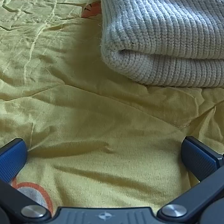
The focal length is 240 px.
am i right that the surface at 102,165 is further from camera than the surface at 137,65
no
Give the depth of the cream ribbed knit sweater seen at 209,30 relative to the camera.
168mm
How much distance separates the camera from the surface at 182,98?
182mm
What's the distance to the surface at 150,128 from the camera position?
162mm
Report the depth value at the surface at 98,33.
258mm
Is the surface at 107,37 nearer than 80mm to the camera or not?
no
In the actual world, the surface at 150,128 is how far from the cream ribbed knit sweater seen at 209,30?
89mm
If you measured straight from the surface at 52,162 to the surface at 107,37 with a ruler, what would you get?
95mm
